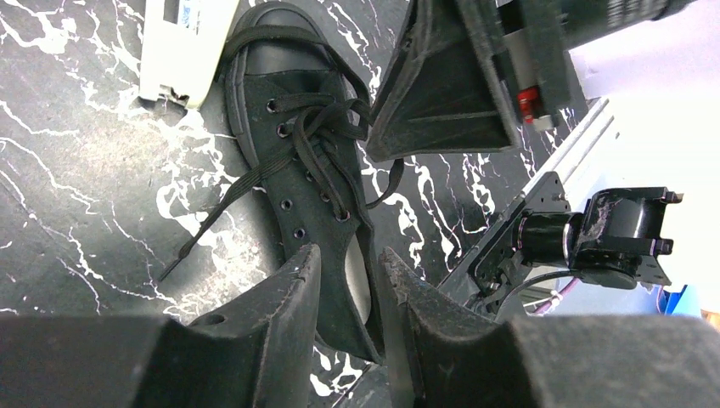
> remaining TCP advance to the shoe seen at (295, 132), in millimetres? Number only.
100
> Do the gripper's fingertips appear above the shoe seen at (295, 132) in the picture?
no
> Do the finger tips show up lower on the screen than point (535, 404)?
no
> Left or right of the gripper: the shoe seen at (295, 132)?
left
